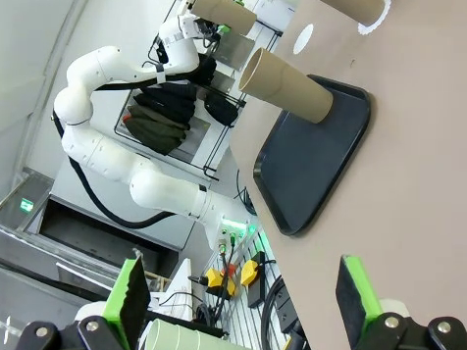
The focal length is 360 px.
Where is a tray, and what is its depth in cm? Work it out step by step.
Position in the image: (304, 155)
Edge pixels: (271, 213), (345, 84)
Apparent size = √((345 − 271)² + (213 − 84)²) = 149 px
Physical size ≈ 26.6 cm
Distance = focal length × physical size / apparent size = 360 × 26.6 / 149 = 64.3 cm
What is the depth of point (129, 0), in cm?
380.7
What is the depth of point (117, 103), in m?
4.240
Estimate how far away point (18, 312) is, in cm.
261.5
